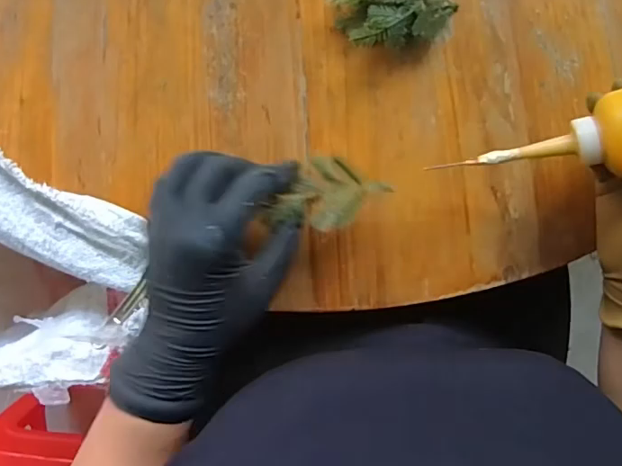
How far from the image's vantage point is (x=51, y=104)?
39.5 cm

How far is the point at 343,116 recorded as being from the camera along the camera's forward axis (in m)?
0.388

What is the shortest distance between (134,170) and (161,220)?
0.095 m

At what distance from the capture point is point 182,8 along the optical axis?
15.48 inches

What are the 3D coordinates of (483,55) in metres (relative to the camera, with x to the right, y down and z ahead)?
(0.131, -0.134, 0.388)

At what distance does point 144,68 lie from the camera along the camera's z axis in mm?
393

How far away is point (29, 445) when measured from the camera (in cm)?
67.2

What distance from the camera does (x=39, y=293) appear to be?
69.3 cm

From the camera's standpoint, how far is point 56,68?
0.395 metres

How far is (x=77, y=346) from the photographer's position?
16.25 inches

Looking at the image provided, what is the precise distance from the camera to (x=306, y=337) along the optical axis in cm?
44.0

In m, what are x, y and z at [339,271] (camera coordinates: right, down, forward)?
(0.020, 0.027, 0.388)

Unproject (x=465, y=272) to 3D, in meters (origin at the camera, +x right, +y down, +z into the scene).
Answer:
(0.111, 0.027, 0.385)
